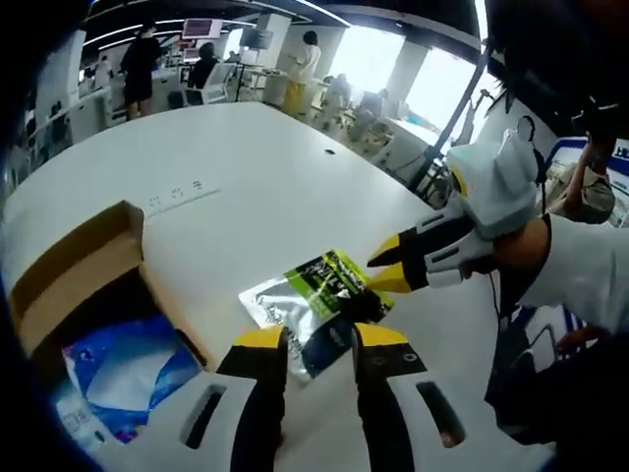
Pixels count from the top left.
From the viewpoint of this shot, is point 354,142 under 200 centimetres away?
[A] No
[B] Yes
[A]
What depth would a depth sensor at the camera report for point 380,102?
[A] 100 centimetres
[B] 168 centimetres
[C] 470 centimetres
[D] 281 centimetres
[D]
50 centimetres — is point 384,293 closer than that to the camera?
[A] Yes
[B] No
[A]
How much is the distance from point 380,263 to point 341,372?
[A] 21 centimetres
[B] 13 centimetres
[B]
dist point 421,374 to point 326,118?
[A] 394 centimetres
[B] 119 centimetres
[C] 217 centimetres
[A]
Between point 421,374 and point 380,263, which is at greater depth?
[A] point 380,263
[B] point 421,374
[A]
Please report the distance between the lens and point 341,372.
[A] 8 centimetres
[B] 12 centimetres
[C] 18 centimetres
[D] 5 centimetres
[C]
